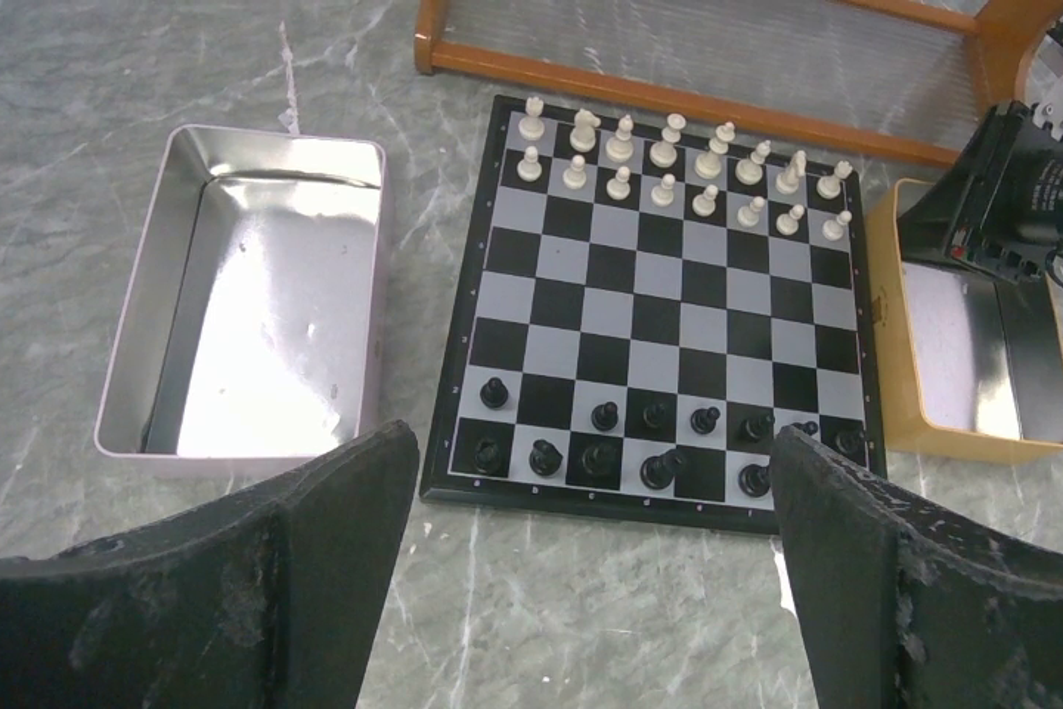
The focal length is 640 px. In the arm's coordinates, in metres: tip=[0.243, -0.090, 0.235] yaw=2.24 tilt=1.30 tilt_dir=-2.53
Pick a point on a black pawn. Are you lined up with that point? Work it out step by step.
Black pawn: at (703, 420)
Spot straight below the gripper: (517, 549)
Offset right in the picture: about 0.103 m
Offset up in the picture: about 0.075 m
Picture right, in the arm's axes = (cos(yaw), sin(yaw)) = (cos(2.24), sin(2.24)) = (-0.620, 0.784)
Picture up, in the arm's axes = (-sin(yaw), cos(yaw)) = (-0.784, -0.620)
Move = offset right * picture right + offset up * picture up = 0.103 * (-0.620, 0.784) + 0.075 * (-0.784, -0.620) = (-0.123, 0.034) m
Target = tip + move = (0.243, -0.090) + (-0.123, 0.034) = (0.120, -0.056) m
Length of the move = sqrt((-0.123)^2 + 0.034^2) = 0.128 m
Lined up (within 0.02 m)? 0.128 >= 0.02, so no
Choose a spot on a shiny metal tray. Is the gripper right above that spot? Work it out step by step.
Shiny metal tray: at (242, 377)
Spot straight below the gripper: (517, 549)
Offset right in the picture: about -0.160 m
Offset up in the picture: about 0.087 m
Picture right, in the arm's axes = (cos(yaw), sin(yaw)) = (cos(2.24), sin(2.24)) = (-0.620, 0.784)
Picture up, in the arm's axes = (-sin(yaw), cos(yaw)) = (-0.784, -0.620)
Move = offset right * picture right + offset up * picture up = -0.160 * (-0.620, 0.784) + 0.087 * (-0.784, -0.620) = (0.031, -0.179) m
Target = tip + move = (0.243, -0.090) + (0.031, -0.179) = (0.274, -0.269) m
Length of the move = sqrt(0.031^2 + (-0.179)^2) = 0.182 m
Lined up (within 0.02 m)? 0.182 >= 0.02, so no
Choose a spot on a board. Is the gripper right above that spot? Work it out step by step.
Board: at (634, 303)
Spot straight below the gripper: (517, 549)
Offset right in the picture: about 0.062 m
Offset up in the picture: about 0.152 m
Picture right, in the arm's axes = (cos(yaw), sin(yaw)) = (cos(2.24), sin(2.24)) = (-0.620, 0.784)
Picture up, in the arm's axes = (-sin(yaw), cos(yaw)) = (-0.784, -0.620)
Move = offset right * picture right + offset up * picture up = 0.062 * (-0.620, 0.784) + 0.152 * (-0.784, -0.620) = (-0.158, -0.046) m
Target = tip + move = (0.243, -0.090) + (-0.158, -0.046) = (0.085, -0.136) m
Length of the move = sqrt((-0.158)^2 + (-0.046)^2) = 0.165 m
Lined up (within 0.02 m)? 0.165 >= 0.02, so no
